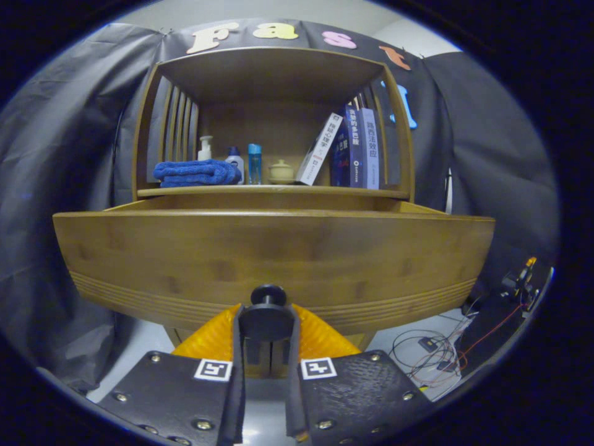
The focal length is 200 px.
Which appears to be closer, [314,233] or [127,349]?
[314,233]

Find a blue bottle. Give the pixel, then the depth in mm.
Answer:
(254, 163), 567 mm

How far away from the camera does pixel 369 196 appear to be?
363 millimetres

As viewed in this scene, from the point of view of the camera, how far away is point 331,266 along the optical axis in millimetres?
153

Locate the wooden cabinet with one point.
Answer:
[273,124]

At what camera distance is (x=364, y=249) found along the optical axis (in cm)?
15.3

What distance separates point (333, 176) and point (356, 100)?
0.322 meters

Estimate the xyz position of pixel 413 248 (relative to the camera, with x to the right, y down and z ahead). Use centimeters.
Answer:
(10.6, 2.4, 15.9)

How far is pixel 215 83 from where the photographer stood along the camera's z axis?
1.383ft

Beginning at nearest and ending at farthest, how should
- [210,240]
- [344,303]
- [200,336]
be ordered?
[200,336] < [210,240] < [344,303]

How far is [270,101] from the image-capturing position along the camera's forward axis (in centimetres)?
60.8

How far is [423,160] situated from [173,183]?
1.013 meters

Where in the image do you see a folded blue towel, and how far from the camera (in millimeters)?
(195, 173), 355 millimeters

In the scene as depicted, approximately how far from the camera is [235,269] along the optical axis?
0.482ft

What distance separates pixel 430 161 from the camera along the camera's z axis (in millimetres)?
808

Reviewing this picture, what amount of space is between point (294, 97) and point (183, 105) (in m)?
0.368

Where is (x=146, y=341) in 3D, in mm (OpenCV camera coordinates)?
(-432, 406, 373)

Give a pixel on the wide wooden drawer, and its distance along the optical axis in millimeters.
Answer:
(273, 260), 148 millimeters

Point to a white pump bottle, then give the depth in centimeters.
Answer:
(205, 148), 54.5 centimeters

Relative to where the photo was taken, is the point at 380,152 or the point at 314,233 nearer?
the point at 314,233

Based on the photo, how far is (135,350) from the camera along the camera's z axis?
313mm

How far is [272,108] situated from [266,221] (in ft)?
2.204

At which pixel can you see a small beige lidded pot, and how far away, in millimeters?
[281, 171], 560 millimeters
